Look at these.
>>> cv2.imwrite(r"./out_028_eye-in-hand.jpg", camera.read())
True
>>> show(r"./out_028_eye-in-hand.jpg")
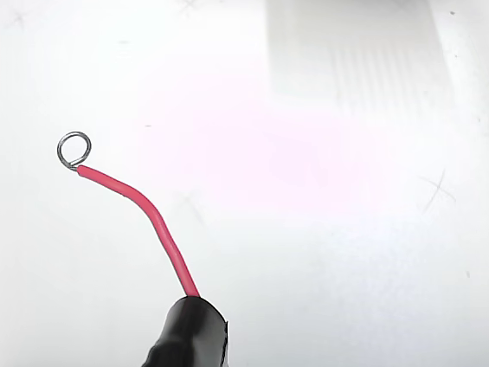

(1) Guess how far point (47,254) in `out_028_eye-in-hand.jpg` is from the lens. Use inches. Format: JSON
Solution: {"result_in": 9.9}
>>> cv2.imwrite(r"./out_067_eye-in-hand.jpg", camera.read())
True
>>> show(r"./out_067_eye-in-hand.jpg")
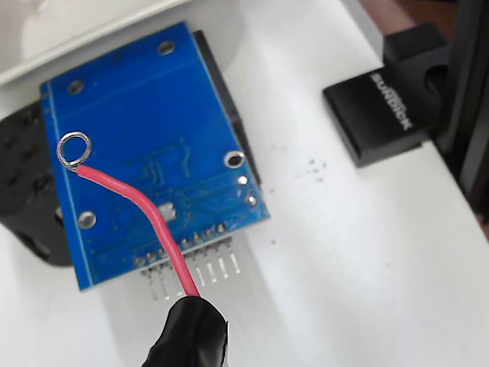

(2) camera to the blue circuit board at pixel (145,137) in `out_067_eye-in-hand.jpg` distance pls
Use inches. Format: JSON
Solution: {"result_in": 10.5}
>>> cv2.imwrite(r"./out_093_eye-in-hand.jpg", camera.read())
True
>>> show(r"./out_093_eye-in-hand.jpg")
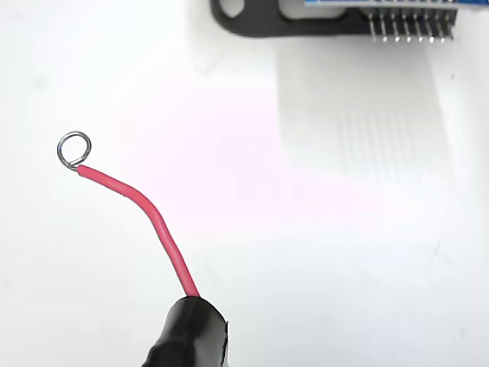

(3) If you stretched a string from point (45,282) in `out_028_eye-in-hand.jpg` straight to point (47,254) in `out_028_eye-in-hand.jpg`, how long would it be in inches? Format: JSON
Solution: {"result_in": 0.5}
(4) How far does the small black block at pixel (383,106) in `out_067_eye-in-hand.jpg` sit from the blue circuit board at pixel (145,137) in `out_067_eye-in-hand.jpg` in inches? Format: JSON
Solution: {"result_in": 5.3}
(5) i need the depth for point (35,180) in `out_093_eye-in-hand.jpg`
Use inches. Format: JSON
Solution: {"result_in": 12.4}
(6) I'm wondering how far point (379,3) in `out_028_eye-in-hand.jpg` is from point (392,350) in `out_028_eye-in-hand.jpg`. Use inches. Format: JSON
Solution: {"result_in": 7.1}
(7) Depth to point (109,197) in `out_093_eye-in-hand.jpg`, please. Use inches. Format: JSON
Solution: {"result_in": 12.0}
